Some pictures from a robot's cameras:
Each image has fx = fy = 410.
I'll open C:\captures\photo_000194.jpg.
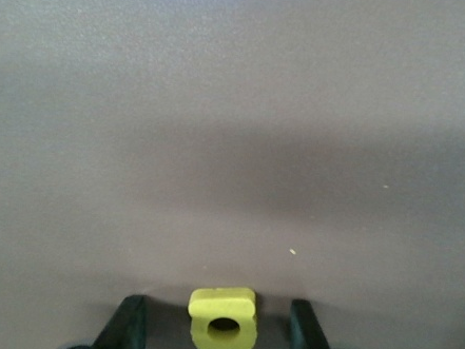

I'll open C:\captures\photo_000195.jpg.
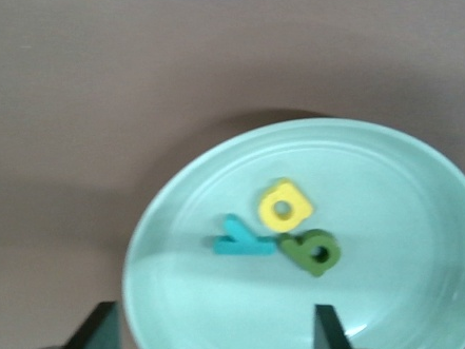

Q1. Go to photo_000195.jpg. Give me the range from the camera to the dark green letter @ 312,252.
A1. It's about 23 centimeters away.

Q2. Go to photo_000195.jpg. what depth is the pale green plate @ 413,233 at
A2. 23 centimeters.

